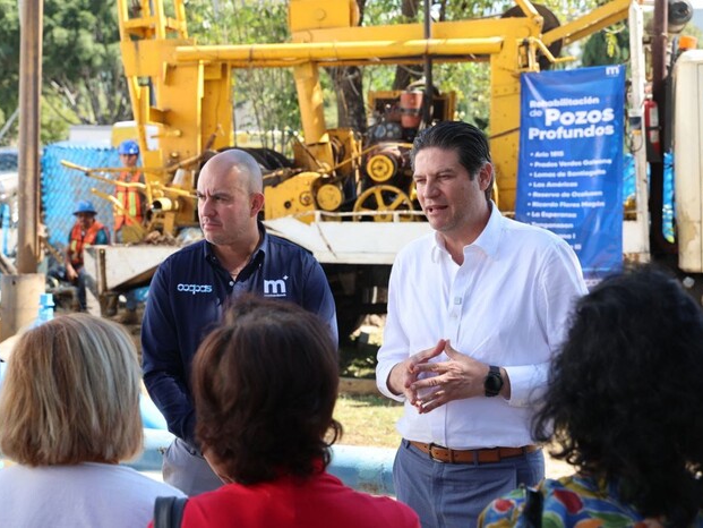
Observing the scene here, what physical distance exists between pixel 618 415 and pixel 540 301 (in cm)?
137

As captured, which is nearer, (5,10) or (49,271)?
(49,271)

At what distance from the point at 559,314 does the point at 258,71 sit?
1271 cm

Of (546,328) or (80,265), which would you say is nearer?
(546,328)

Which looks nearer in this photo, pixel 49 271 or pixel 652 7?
pixel 652 7

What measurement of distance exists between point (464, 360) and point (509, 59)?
710 cm

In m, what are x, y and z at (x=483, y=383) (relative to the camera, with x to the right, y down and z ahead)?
(0.38, 0.34, 3.09)

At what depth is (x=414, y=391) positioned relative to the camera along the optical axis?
312 cm

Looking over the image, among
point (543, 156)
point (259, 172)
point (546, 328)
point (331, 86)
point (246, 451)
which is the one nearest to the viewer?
point (246, 451)

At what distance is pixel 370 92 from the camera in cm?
1131

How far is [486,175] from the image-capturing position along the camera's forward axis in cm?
344

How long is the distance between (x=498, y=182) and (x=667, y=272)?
780 cm

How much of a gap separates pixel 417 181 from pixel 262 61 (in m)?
7.29

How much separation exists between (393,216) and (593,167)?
5.95 ft

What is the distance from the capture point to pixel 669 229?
30.1 feet

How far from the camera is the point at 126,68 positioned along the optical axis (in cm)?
1090

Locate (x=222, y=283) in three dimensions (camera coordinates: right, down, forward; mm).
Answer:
(-453, 70, 3745)

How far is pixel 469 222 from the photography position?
11.0 feet

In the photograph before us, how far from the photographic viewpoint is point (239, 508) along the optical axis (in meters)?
2.02

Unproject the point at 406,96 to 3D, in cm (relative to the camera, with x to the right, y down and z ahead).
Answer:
(52, -156, 1001)

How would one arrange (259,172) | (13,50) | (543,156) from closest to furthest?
(259,172)
(543,156)
(13,50)

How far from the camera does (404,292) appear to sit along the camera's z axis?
3507mm

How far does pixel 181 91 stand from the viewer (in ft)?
35.4
